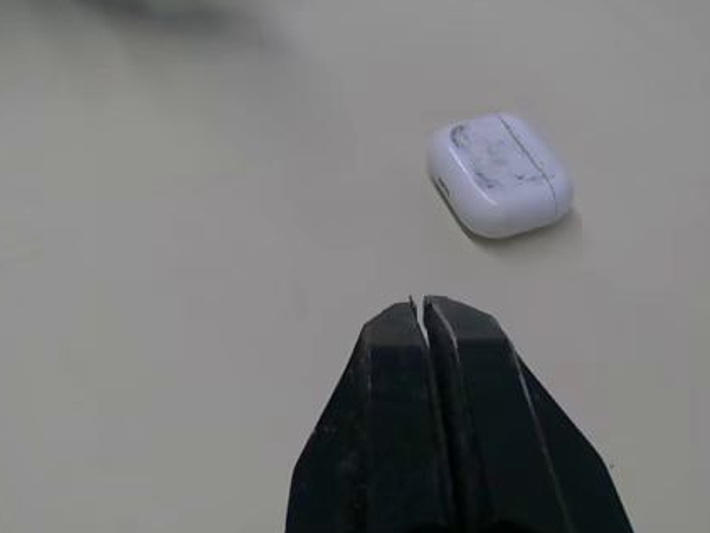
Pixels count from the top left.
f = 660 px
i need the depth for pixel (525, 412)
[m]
That's 0.067 meters.
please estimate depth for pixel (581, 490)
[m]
It's roughly 0.062 meters from the lens.
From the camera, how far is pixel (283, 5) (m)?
Estimated at 0.313 meters.
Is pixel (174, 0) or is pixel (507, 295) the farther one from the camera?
Pixel (174, 0).
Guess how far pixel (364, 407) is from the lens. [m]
Looks like 0.069 meters.
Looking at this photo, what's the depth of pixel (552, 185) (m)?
Pixel (552, 185) sits about 0.231 meters away.
